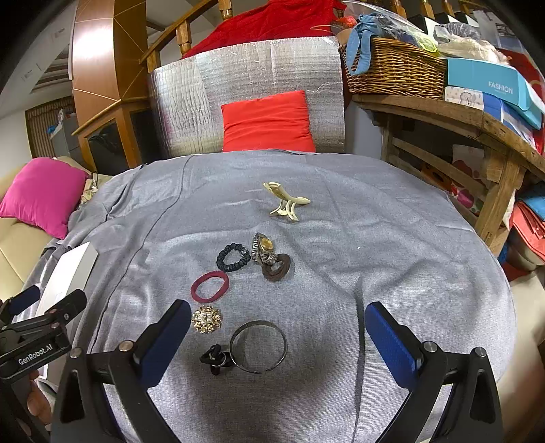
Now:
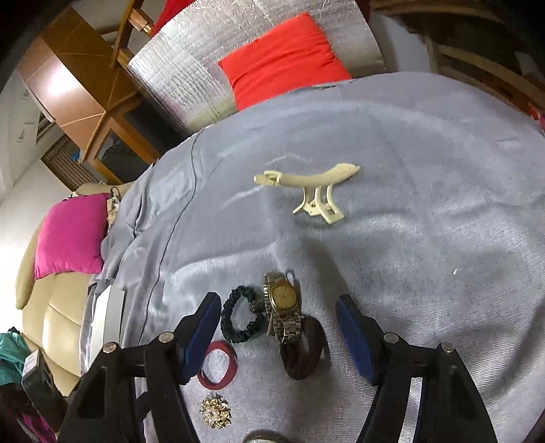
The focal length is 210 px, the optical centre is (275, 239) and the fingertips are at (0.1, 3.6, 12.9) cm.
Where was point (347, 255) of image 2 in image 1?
[300, 234]
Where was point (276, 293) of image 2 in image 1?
[262, 240]
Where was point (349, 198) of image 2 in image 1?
[302, 213]
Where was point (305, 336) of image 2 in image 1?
[278, 263]
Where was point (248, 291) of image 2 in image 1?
[239, 246]
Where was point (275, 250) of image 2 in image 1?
[257, 229]
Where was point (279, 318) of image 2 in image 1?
[265, 251]
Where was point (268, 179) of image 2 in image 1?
[269, 187]
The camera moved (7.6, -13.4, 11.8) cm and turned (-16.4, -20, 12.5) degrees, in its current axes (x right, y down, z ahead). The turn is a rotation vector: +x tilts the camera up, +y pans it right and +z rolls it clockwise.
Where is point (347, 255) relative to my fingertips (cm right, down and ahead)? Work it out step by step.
In image 1: (300, 234)
Lens distortion: small
Without the rotation = (300, 234) rotated by (16.4, 20, -12.5) degrees = (375, 152)
Disparity in y = 152 − 255 = -103 px
Pixels from centre = 152 − 239 = -87 px
Depth = (focal length × move down − pixels from centre × move ahead) ÷ disparity = (210 × (-13.4) − (-87) × 11.8) ÷ (-103) = (-2814 − (-1026.6)) ÷ (-103) = -1787.4 ÷ (-103) = 17.4 cm
Right of the camera ≈ 6.2 cm
Down from the camera ≈ 1.3 cm
Offset = (right, down, depth) − fingertips = (6.2, 1.3, 17.4) − (0.1, 3.6, 12.9) = (6.1, -2.3, 4.5) cm
Would the fingertips close on that exact spot? no
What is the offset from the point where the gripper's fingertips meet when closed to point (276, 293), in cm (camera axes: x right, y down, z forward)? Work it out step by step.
In image 1: (262, 240)
Lens distortion: small
Without the rotation = (262, 240) rotated by (16.4, 20, -12.5) degrees = (331, 171)
Disparity in y = 171 − 293 = -122 px
Pixels from centre = 171 − 239 = -68 px
Depth = (focal length × move down − pixels from centre × move ahead) ÷ disparity = (210 × (-13.4) − (-68) × 11.8) ÷ (-122) = (-2814 − (-802.4)) ÷ (-122) = -2011.6 ÷ (-122) = 16.5 cm
Right of the camera = (x − centre x) × depth ÷ focal length = (276 − 275) × 16.5 ÷ 210 = 0.1 cm
Down from the camera = (y − centre y) × depth ÷ focal length = (293 − 239) × 16.5 ÷ 210 = 4.2 cm
Offset = (right, down, depth) − fingertips = (0.1, 4.2, 16.5) − (0.1, 3.6, 12.9) = (0.0, 0.6, 3.6) cm
Would the fingertips close on that exact spot? no
